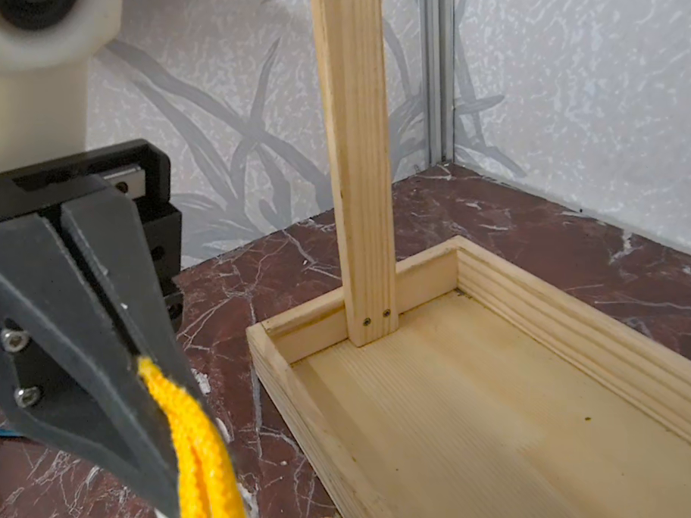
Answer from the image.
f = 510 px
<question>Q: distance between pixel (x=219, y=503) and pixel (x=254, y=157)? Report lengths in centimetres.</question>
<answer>Roughly 67.5 centimetres</answer>
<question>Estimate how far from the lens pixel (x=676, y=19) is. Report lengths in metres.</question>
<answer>Roughly 0.562 metres</answer>
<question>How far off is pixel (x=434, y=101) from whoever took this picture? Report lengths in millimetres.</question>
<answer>Roughly 828 millimetres</answer>
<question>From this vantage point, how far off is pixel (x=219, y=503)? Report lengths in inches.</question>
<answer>Roughly 3.4 inches</answer>
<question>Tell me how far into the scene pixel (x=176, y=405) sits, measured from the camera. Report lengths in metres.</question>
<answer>Roughly 0.105 metres</answer>
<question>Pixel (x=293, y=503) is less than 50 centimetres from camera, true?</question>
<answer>Yes</answer>
